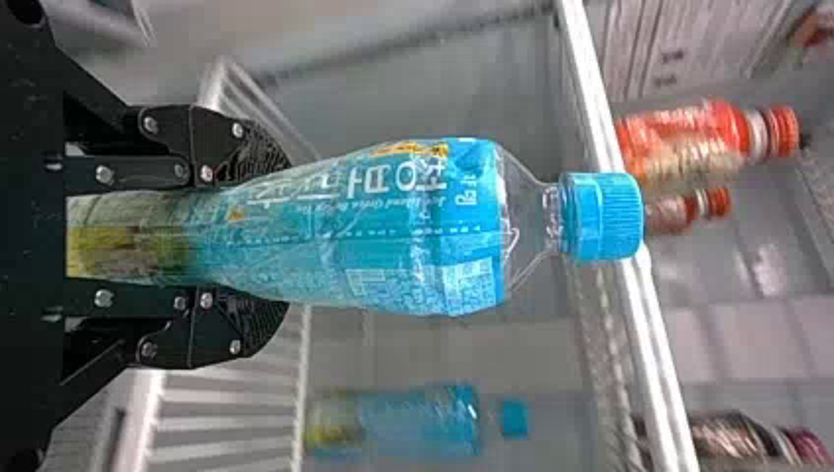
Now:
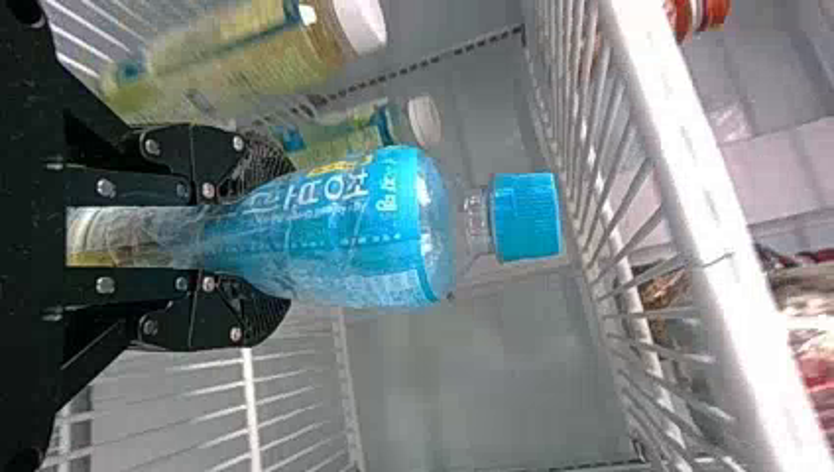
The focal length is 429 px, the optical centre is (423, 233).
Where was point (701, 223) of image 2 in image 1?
[661, 443]
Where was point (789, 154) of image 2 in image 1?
[782, 322]
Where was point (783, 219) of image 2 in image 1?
[774, 382]
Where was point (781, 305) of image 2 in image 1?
out of view
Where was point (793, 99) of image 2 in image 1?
[788, 272]
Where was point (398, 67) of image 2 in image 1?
hidden
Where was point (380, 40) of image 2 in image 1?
hidden
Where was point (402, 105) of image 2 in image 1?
hidden
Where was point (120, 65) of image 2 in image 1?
hidden
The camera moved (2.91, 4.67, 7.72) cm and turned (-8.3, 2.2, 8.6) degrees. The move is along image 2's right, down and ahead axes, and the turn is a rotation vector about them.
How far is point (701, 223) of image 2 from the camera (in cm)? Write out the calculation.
In image 1: (661, 443)
Lens distortion: small
With the camera's turn undone = (661, 443) rotated by (8.3, -2.2, -8.6) degrees = (651, 334)
Disparity in y = 334 - 223 = 111 px
Pixels from centre = 334 - 233 = 101 px
Depth = (focal length × move down - pixels from centre × move ahead) / disparity = (429 × 4.67 - 101 × 7.72) / 111 = (2003.43 - 779.72) / 111 = 1223.71 / 111 = 11.0 cm
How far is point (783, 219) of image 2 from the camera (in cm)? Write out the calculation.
In image 1: (774, 382)
Lens distortion: small
With the camera's turn undone = (774, 382) rotated by (8.3, -2.2, -8.6) degrees = (750, 263)
Disparity in y = 263 - 219 = 44 px
Pixels from centre = 263 - 233 = 30 px
Depth = (focal length × move down - pixels from centre × move ahead) / disparity = (429 × 4.67 - 30 × 7.72) / 44 = (2003.43 - 231.6) / 44 = 1771.83 / 44 = 40.3 cm
